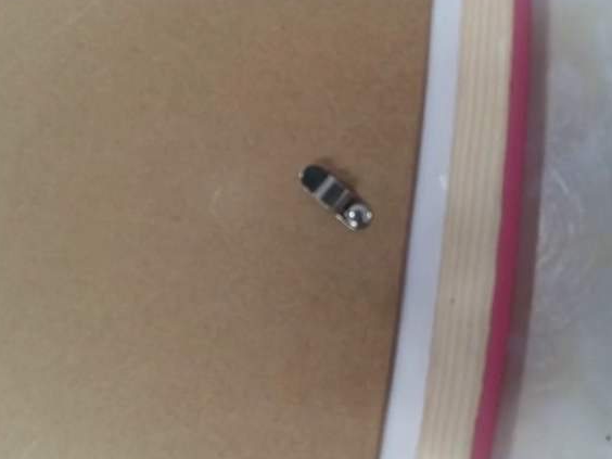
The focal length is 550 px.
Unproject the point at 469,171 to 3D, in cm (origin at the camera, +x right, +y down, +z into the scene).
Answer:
(4.0, -1.4, 13.2)

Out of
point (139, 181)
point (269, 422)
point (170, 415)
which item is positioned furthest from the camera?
point (139, 181)

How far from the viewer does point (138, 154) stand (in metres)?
0.226

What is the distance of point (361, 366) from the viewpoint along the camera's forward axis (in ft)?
0.497

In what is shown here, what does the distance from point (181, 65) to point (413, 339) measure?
0.472ft

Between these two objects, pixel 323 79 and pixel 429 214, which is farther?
pixel 323 79

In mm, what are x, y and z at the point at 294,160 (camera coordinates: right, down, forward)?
(-4, -22, 177)

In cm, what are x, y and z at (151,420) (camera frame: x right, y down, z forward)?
(-5.9, 7.3, 20.2)

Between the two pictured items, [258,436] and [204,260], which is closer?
[258,436]

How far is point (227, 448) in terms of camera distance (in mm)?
179

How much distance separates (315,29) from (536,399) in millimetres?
130

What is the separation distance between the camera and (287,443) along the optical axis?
16.3 centimetres

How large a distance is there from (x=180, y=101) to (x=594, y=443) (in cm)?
18.5

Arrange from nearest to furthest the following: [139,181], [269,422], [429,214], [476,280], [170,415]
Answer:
1. [476,280]
2. [429,214]
3. [269,422]
4. [170,415]
5. [139,181]

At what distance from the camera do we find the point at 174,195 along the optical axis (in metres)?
0.210

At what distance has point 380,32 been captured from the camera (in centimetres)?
16.2

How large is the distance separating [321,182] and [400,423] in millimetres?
73

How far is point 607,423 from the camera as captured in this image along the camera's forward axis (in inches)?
4.80

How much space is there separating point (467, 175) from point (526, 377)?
0.055m

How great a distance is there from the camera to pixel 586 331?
0.128 metres

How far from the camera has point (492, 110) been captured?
0.130 metres

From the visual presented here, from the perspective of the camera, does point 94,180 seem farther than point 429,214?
Yes

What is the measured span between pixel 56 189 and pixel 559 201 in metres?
0.223
